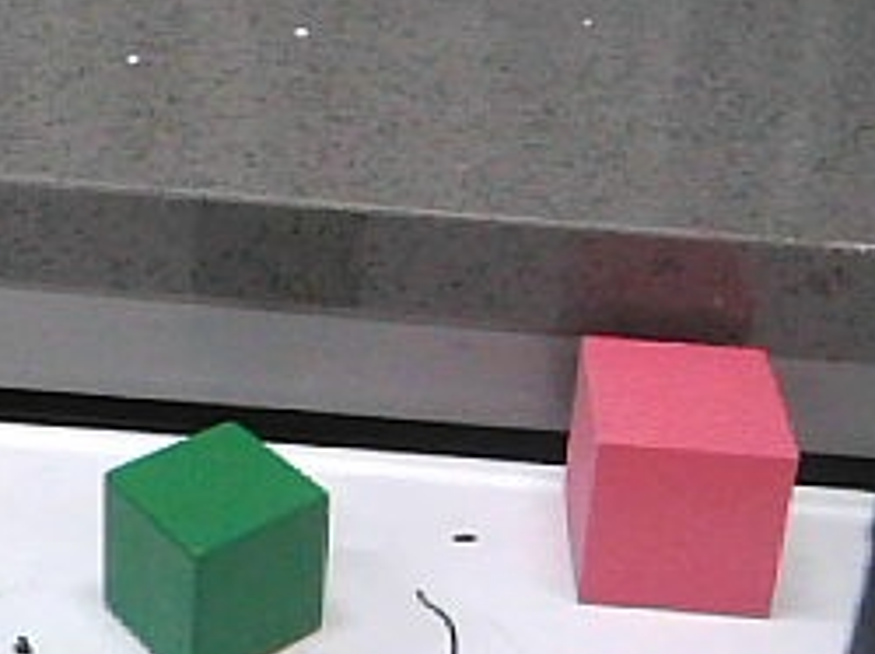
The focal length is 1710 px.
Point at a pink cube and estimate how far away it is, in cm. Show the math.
Pixel: (684, 442)
Endpoints: (670, 605), (692, 344)
Apparent size = √((692 − 670)² + (605 − 344)²) = 262 px
True size ≈ 8.1 cm
Depth = focal length × true size ÷ apparent size = 1710 × 8.1 ÷ 262 = 52.9 cm
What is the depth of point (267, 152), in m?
0.594
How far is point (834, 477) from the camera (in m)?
0.596
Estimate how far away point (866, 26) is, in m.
0.739
